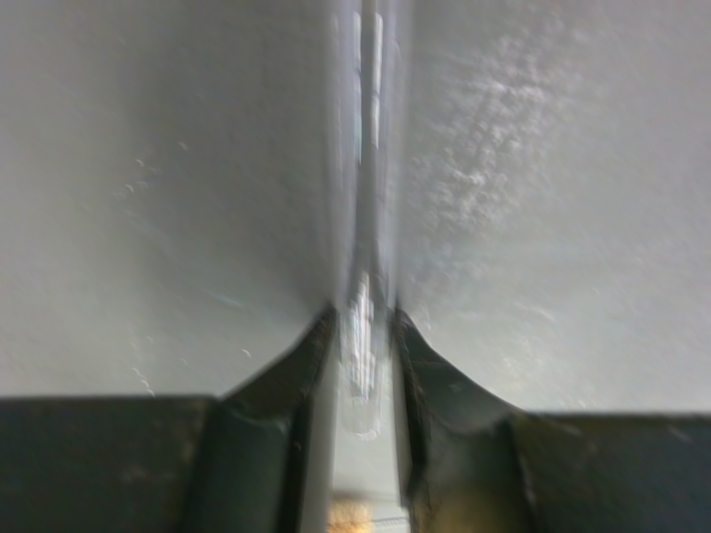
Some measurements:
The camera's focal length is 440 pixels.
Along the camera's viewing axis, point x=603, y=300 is 15.1 centimeters out.
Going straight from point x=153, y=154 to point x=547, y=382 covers 16.7 centimeters.
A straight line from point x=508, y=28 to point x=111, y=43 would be 8.7 centimeters long.
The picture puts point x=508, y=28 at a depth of 9.5 centimeters.
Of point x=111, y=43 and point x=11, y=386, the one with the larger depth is point x=11, y=386.
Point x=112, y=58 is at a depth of 9.5 centimeters.
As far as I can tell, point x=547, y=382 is 18.0 centimeters from the camera.
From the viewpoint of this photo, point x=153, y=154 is 10.9 centimeters away.
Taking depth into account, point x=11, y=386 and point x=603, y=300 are 22.0 centimeters apart.
